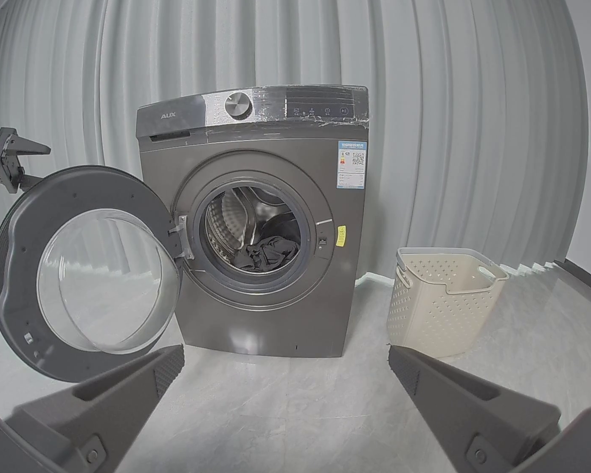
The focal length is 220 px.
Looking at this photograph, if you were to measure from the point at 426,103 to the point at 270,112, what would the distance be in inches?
35.88

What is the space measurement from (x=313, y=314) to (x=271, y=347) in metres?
0.210

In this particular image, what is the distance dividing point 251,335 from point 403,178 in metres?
0.995

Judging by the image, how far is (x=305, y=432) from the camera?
0.483m

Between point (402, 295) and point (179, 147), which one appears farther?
point (402, 295)

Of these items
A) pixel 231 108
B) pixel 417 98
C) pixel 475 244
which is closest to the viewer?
pixel 231 108

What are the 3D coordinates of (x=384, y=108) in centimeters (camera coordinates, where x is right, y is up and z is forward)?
(43.6, 61.7, 93.7)

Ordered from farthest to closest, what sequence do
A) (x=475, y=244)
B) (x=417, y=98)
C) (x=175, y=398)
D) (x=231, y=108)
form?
(x=475, y=244)
(x=417, y=98)
(x=175, y=398)
(x=231, y=108)

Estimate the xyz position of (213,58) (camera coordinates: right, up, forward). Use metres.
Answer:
(-0.376, 0.846, 0.824)

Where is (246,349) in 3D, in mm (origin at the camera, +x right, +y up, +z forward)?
(-170, -404, 720)

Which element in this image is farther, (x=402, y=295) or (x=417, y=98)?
(x=417, y=98)

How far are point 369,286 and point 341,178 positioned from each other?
2.792ft

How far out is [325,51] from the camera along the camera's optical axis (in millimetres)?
783

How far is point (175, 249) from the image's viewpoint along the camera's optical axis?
535mm

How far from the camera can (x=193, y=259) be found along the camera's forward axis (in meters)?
0.606

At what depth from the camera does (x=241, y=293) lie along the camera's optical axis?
0.635 meters

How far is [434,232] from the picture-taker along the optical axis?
1119mm

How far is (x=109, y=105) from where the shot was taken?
0.833 meters

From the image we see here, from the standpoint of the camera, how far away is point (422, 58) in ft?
2.611

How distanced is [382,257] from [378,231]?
15.4 centimetres

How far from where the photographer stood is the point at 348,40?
2.619 ft

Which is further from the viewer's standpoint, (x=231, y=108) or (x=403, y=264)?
(x=403, y=264)

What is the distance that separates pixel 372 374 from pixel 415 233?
78.6cm
